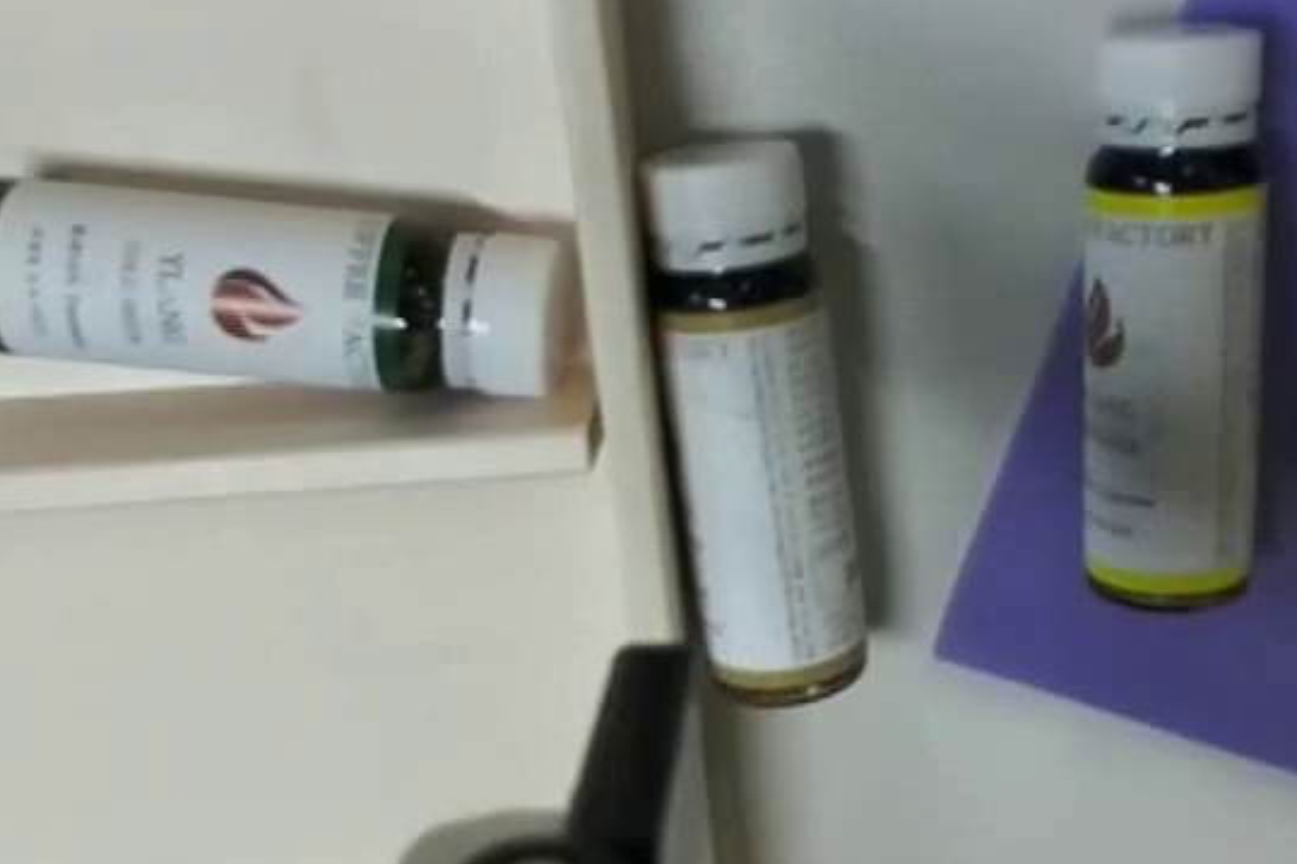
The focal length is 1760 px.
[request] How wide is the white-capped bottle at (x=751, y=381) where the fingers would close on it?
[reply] around 2.3 centimeters
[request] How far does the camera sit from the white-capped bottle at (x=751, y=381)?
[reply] around 23.6 centimeters
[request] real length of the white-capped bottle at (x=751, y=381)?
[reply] around 7.9 centimeters
